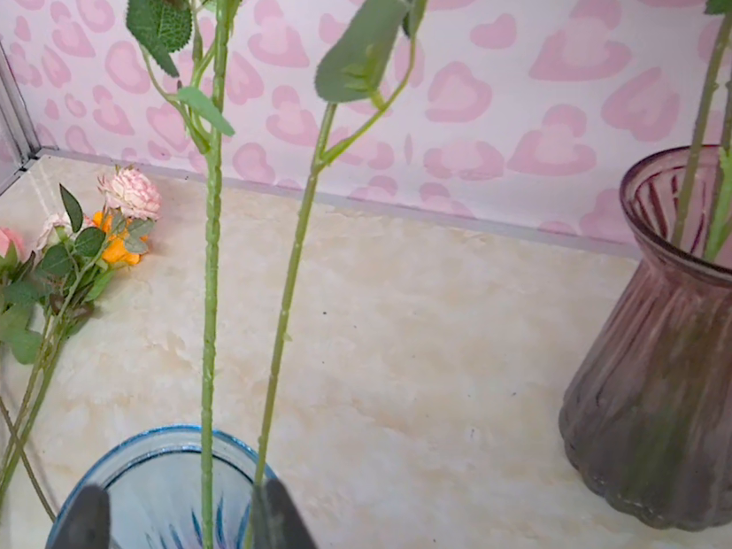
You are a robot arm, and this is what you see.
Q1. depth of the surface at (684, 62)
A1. Estimated at 0.549 m.

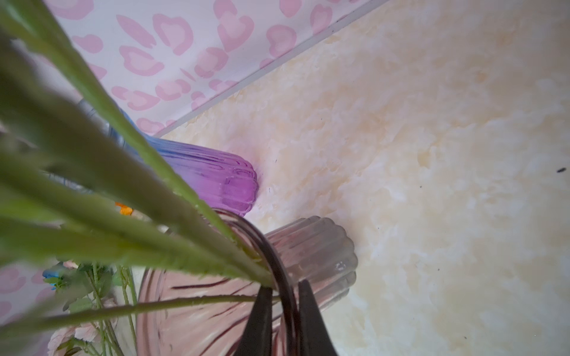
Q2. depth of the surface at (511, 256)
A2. Estimated at 0.203 m.

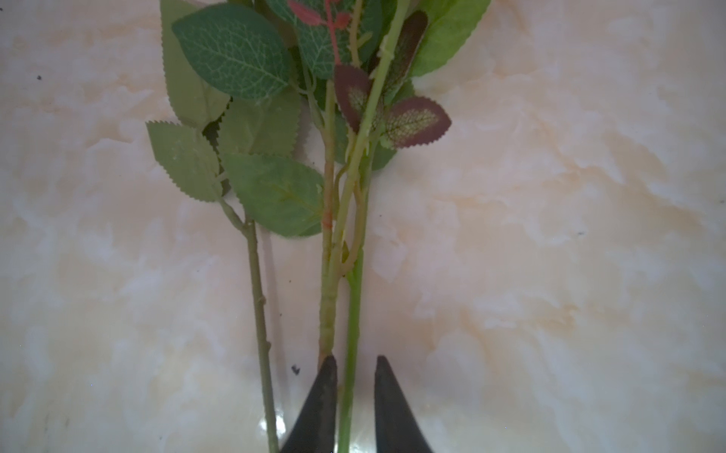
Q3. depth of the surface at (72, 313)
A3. Estimated at 0.124 m.

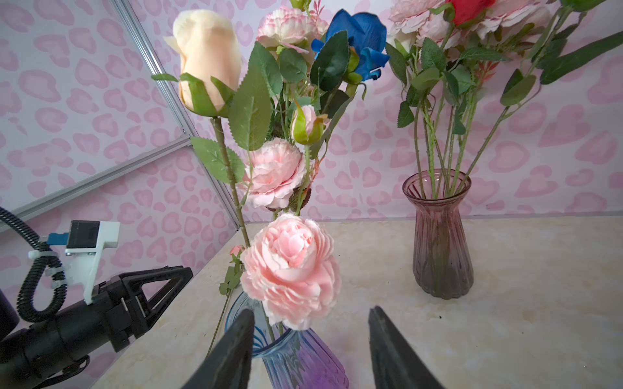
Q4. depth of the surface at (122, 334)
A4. Estimated at 0.242 m.

